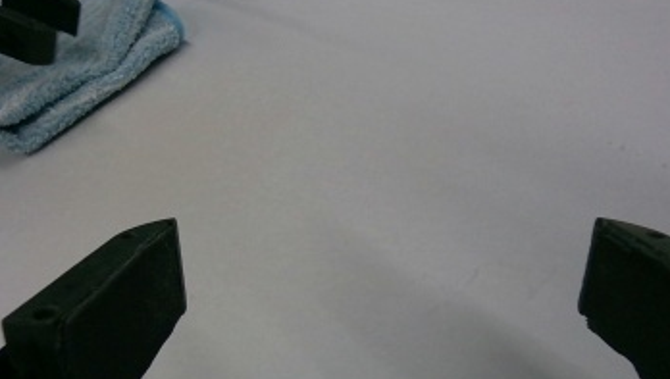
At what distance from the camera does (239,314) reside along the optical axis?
0.15 metres

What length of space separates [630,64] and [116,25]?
29.2cm

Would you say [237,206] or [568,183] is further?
[237,206]

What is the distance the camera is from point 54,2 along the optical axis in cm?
25.4

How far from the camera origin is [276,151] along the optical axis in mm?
203

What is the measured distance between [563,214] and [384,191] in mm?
67

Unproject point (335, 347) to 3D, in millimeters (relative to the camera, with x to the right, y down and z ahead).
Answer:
(0, 52, 137)

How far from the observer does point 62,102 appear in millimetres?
256

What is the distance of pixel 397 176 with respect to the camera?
177 millimetres

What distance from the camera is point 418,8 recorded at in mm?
256

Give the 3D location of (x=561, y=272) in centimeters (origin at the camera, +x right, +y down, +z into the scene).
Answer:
(7.5, 2.7, 13.6)

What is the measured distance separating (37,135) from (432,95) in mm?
227

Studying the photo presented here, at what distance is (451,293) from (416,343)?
2.1 centimetres

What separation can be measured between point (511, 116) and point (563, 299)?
0.09 m

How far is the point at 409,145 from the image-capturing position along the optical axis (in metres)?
0.19

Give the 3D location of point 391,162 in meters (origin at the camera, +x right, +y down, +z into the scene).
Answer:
(0.025, -0.012, 0.182)

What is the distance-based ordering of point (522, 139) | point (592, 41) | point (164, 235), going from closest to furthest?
point (164, 235) < point (522, 139) < point (592, 41)

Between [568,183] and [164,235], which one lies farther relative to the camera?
[568,183]

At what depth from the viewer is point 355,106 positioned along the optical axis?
0.694 feet

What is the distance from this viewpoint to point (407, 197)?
16.9 centimetres

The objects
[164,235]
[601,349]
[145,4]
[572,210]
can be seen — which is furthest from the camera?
[145,4]

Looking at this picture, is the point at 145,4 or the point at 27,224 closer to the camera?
the point at 27,224

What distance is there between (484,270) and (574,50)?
0.13 meters
